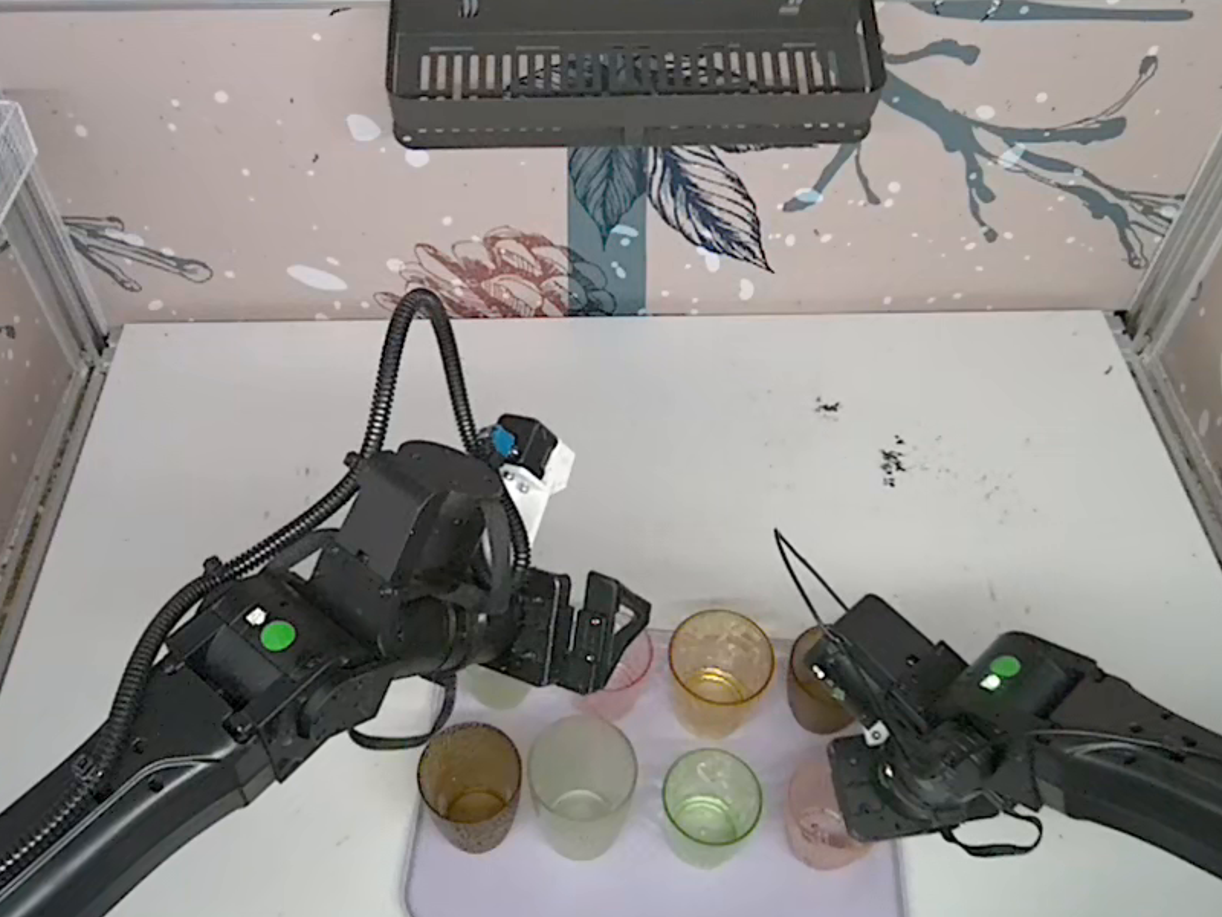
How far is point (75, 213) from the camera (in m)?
1.15
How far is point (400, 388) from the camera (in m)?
0.55
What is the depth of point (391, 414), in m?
0.54
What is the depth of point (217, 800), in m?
0.47
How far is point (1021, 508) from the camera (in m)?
1.08
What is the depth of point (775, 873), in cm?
85.3
